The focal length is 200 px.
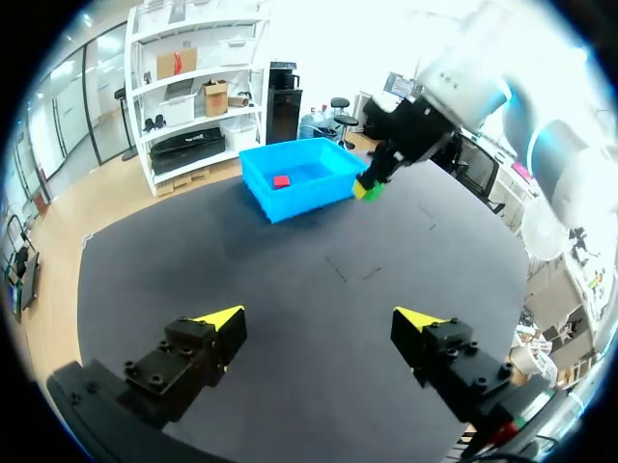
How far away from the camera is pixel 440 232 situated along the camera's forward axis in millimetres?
411

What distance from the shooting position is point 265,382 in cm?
18.7

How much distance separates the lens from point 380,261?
12.97 inches

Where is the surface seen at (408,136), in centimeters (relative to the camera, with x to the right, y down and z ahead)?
(10.7, -11.7, 20.2)

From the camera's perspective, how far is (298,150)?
454 millimetres

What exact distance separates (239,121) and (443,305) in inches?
81.42

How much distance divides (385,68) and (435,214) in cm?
293.6

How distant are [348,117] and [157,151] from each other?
207.0 cm

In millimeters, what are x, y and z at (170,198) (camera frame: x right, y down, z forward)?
(-331, -85, 362)

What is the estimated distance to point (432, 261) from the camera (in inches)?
13.67

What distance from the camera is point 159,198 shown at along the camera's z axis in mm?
1334

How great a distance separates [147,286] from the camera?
228 mm

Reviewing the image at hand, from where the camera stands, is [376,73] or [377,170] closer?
[377,170]

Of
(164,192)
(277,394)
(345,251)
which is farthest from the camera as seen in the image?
(164,192)

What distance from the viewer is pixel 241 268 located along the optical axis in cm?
28.5

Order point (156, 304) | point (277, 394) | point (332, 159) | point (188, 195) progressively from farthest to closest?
1. point (332, 159)
2. point (188, 195)
3. point (156, 304)
4. point (277, 394)

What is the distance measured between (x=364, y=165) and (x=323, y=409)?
0.429 m

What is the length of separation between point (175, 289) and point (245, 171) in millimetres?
258

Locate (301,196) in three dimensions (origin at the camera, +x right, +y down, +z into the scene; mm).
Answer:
(-28, -68, 343)

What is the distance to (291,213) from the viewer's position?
361 millimetres

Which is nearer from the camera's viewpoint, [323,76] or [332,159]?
[332,159]

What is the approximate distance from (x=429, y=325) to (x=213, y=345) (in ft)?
0.314

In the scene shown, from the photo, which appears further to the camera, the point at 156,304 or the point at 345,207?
the point at 345,207
